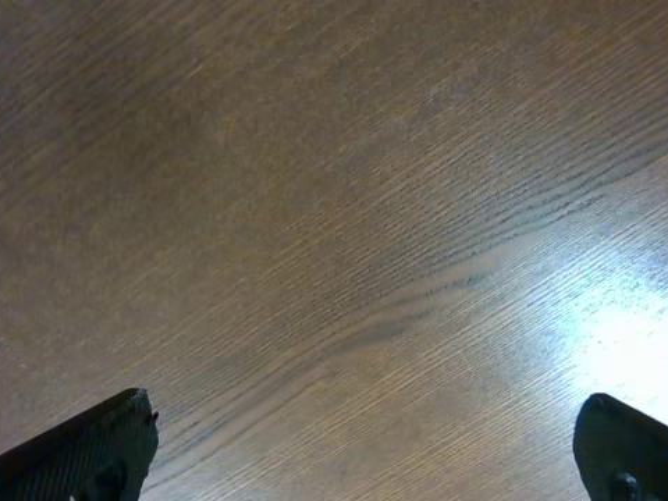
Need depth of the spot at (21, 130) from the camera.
~23.4cm
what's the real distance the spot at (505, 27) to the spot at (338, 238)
~13.5cm
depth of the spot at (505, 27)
~21.6cm
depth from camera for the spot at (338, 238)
~23.9cm
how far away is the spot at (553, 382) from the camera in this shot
~25.1cm
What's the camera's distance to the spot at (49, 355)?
~25.6cm
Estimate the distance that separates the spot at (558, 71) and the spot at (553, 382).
~16.9cm
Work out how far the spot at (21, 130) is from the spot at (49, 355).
~12.0cm
